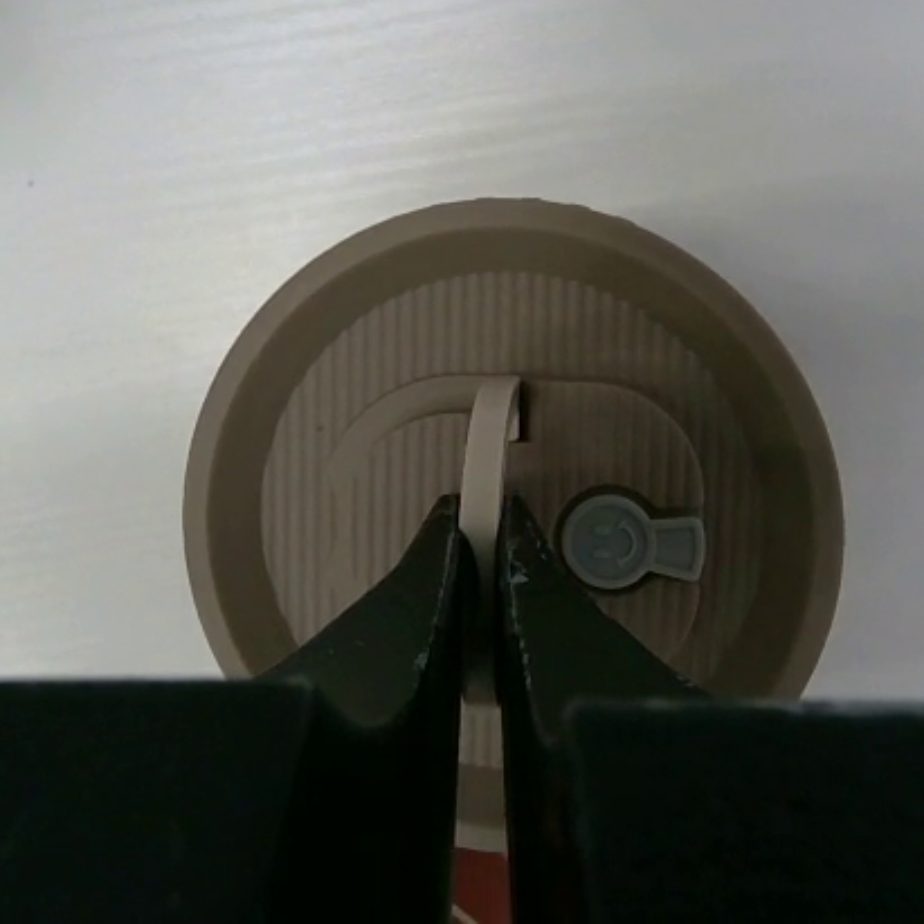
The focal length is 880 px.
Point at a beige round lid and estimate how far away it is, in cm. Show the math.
Pixel: (671, 405)
Edge pixels: (196, 430), (832, 456)
Size in pixels = √((832 - 196)² + (456 - 430)²) = 637 px
True size ≈ 10.9 cm
Depth = focal length × true size / size in pixels = 880 × 10.9 / 637 = 15.1 cm
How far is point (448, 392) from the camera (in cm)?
15.5
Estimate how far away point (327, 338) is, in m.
0.157
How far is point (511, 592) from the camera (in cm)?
10.2
